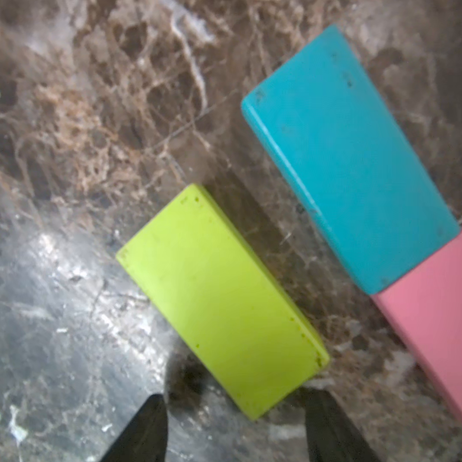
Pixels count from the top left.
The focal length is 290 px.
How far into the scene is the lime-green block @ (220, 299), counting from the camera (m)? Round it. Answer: 0.08 m
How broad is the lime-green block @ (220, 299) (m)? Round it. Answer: 0.03 m
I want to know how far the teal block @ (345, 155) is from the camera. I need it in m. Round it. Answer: 0.08 m
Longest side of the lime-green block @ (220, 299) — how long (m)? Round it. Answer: 0.06 m
